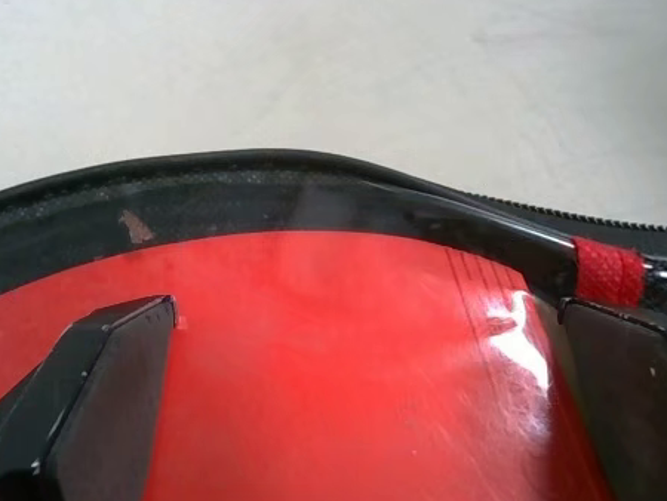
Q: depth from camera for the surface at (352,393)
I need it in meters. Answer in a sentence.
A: Measured from the camera, the surface at (352,393) is 0.099 meters away.
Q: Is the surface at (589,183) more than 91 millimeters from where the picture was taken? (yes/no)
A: Yes.
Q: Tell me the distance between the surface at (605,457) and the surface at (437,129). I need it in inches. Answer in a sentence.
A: Measured in 3D, the distance from the surface at (605,457) to the surface at (437,129) is 3.5 inches.
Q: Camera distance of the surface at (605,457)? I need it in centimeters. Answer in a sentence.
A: The surface at (605,457) sits 8.9 centimeters from the camera.
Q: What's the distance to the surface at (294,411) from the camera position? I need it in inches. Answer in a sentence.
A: Looking through the camera, the surface at (294,411) is about 3.8 inches away.
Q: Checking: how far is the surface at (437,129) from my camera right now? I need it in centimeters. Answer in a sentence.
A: The surface at (437,129) appears at a camera distance of 15.2 centimeters.
